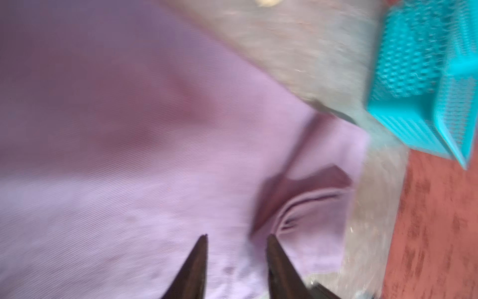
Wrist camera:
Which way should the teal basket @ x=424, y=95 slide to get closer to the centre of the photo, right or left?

left

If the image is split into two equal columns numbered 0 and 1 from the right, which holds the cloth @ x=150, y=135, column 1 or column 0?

column 1

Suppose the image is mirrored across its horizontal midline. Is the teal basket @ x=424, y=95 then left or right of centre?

right

